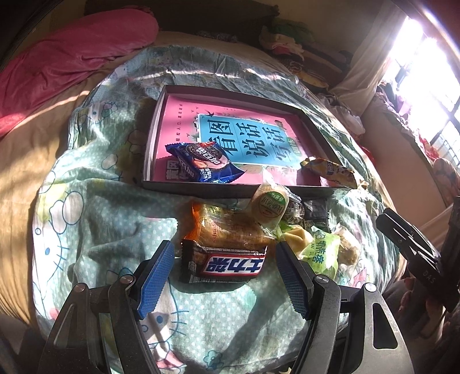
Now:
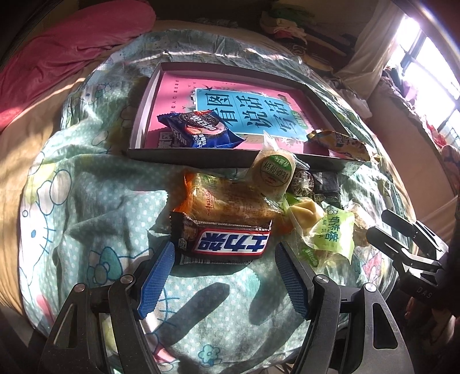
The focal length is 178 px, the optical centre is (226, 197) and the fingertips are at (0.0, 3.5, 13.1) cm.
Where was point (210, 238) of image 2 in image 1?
[216, 262]
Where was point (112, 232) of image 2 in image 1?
[129, 255]
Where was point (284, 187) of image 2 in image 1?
[278, 217]
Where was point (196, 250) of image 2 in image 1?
[205, 272]
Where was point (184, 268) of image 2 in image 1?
[193, 286]
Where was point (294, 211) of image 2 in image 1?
[286, 237]
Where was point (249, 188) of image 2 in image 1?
[248, 218]
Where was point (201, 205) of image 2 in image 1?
[208, 233]
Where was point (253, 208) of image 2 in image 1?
[251, 236]
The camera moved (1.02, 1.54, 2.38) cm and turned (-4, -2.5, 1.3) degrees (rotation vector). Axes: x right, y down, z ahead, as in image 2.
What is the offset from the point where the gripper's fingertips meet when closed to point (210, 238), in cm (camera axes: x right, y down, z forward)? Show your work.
In image 1: (216, 262)
Lens distortion: small
With the camera's turn undone = (216, 262) rotated by (4, 2.5, -1.3) degrees = (225, 248)
Disparity in x = 225 - 210 = 15 px
Pixels from centre = 225 - 226 = -1 px
Depth = (focal length · move right - pixels from centre · move ahead) / disparity = (178 · 1.02 - (-1) · 2.38) / 15 = (181.56 - (-2.38)) / 15 = 183.94 / 15 = 12.3 cm
Right of the camera = (x - centre x) · depth / focal length = (210 - 226) · 12.3 / 178 = -1.1 cm
Down from the camera = (y - centre y) · depth / focal length = (238 - 197) · 12.3 / 178 = 2.8 cm
From the fingertips = (right, down, depth) - fingertips = (-1.1, 2.8, 12.3) - (0.0, 3.5, 13.1) = (-1.1, -0.7, -0.8) cm
Between the fingers? yes
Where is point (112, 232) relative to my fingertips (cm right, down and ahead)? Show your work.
In image 1: (129, 255)
Lens distortion: too large to triangulate
Depth ≈ 11.2 cm
Right of the camera ≈ -8.5 cm
Down from the camera ≈ 2.6 cm
From the fingertips = (right, down, depth) - fingertips = (-8.5, 2.6, 11.2) - (0.0, 3.5, 13.1) = (-8.5, -0.9, -1.9) cm
Between the fingers? no
